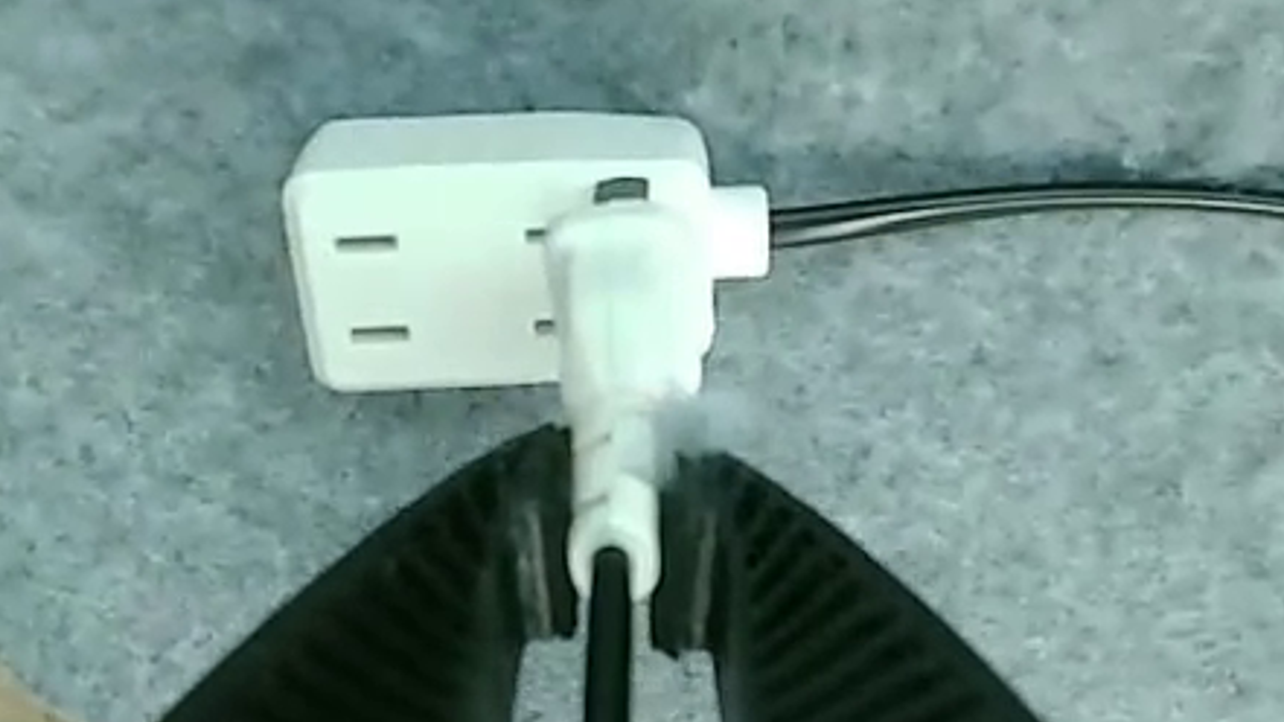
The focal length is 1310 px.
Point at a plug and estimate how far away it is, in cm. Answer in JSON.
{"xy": [417, 216], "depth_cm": 15.0}
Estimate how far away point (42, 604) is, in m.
0.194
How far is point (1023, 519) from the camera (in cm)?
19.0
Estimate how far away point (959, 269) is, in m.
0.173
